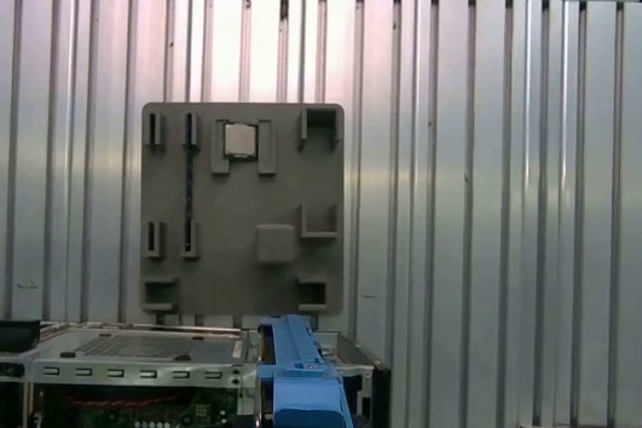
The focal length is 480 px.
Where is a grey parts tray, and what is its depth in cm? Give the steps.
Location: (242, 179)
Opposite edges: (242, 104), (242, 313)
Size in the image = 313 - 104 = 209 px
Physical size ~ 21.4 cm
Distance from the camera = focal length * physical size / size in the image = 480 * 21.4 / 209 = 49.1 cm
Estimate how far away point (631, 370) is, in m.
0.503
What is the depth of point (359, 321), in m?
0.500
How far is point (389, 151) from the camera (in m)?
0.506
